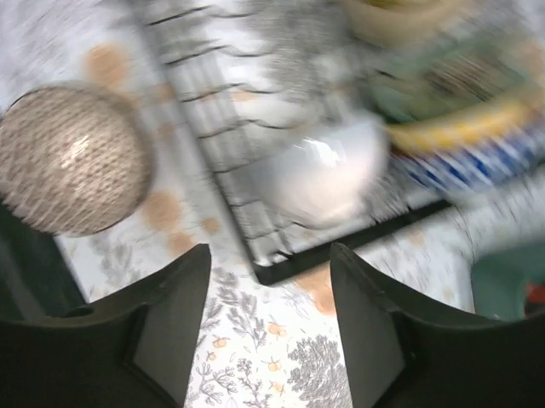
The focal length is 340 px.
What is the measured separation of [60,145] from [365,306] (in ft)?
0.825

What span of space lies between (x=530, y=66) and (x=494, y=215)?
18.6 cm

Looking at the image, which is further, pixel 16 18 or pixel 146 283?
pixel 16 18

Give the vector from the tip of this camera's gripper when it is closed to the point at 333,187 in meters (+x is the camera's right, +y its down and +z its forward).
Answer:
(0.043, -0.033, 0.079)

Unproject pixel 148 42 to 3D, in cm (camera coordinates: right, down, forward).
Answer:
(-11.7, -15.6, 31.3)

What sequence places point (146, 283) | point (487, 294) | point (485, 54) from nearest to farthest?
point (146, 283) < point (485, 54) < point (487, 294)

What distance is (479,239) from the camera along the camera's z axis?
37.3 centimetres

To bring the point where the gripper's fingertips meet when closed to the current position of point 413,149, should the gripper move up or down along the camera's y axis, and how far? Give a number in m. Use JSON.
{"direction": "up", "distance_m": 0.064}

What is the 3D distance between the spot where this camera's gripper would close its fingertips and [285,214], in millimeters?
110

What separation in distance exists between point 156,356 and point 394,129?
0.240 metres

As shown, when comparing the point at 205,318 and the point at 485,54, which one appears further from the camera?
the point at 205,318

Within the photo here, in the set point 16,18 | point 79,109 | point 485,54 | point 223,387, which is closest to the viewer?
point 485,54

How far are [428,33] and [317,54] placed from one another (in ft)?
0.368

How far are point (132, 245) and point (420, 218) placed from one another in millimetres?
284

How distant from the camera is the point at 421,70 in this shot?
235mm

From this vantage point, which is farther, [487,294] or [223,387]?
[223,387]

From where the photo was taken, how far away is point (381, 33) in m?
0.254

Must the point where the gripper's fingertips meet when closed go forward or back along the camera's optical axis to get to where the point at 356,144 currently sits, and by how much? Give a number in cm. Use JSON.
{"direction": "forward", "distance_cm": 7.4}

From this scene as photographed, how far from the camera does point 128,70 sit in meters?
0.316

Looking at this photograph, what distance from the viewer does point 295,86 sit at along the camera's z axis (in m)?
0.330

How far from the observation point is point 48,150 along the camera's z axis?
0.808 feet

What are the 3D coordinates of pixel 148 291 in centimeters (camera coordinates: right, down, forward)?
(-3.3, 2.2, 8.9)

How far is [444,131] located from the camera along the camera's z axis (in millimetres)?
234

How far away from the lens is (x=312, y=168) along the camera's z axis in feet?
0.726

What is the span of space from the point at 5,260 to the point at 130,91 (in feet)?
0.710

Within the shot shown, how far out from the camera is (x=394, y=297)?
0.084m

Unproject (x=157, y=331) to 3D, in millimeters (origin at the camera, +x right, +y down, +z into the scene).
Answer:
(-28, 30, 80)
